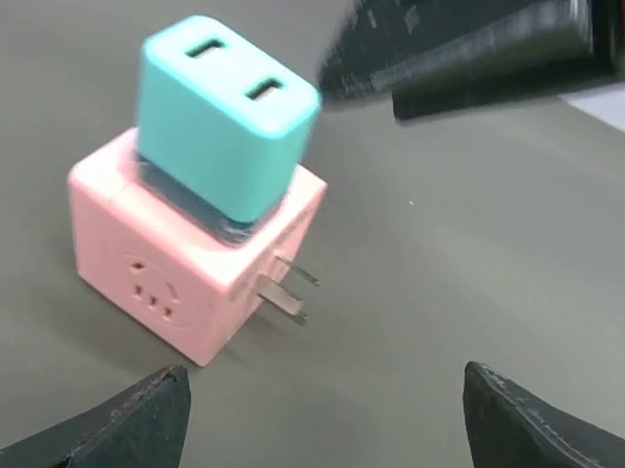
Prompt: Planning a pinch grasp on the teal plug located at <224, 115>: how wide is it? Roughly is fine. Answer in a sentence.
Response: The span of the teal plug located at <224, 115> from edge to edge is 44 mm.

Prompt: Along the viewing direction, how far away is the pink socket cube located at <190, 286>? Roughly is fine. Answer in a sentence.
Response: The distance from the camera to the pink socket cube located at <190, 286> is 166 mm.

Prompt: camera to the teal plug located at <224, 115> distance pls
Roughly is fine. Answer in a sentence.
Response: The picture puts the teal plug located at <224, 115> at a depth of 127 mm.

